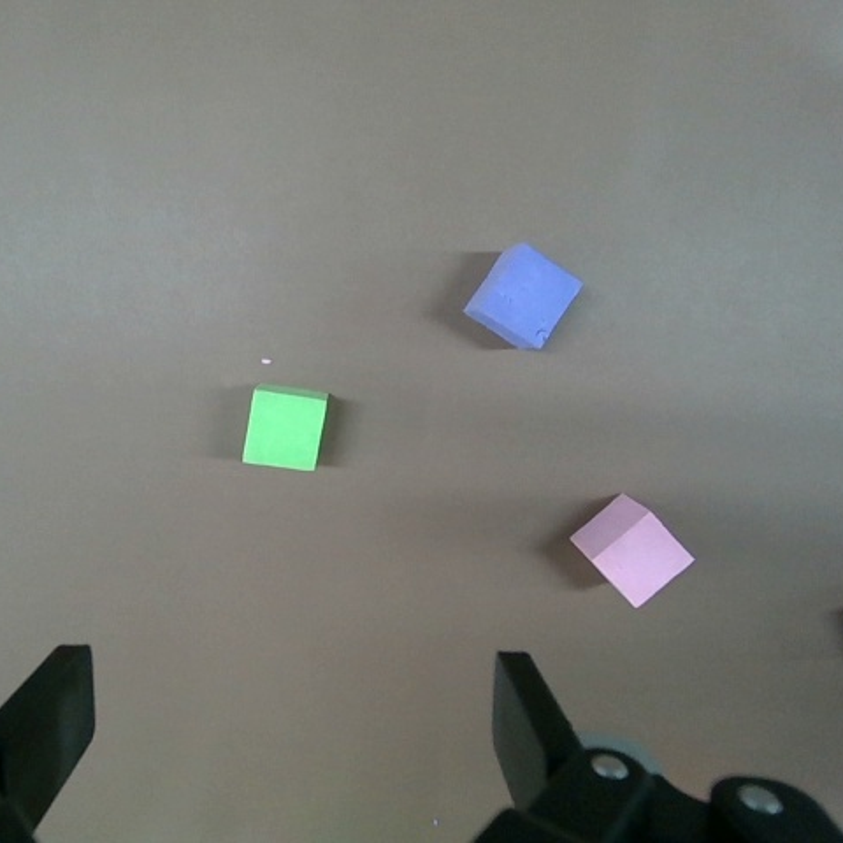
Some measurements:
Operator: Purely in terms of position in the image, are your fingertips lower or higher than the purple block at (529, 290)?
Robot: The fingertips are lower in the image.
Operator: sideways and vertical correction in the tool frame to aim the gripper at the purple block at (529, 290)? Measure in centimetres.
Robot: It's 15.9 centimetres right and 13.7 centimetres up.
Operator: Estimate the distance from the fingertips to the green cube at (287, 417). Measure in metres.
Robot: It measures 0.391 metres.
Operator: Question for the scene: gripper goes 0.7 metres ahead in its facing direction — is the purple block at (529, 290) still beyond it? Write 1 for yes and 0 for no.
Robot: 0
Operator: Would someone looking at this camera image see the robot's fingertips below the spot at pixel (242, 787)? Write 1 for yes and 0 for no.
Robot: 0.
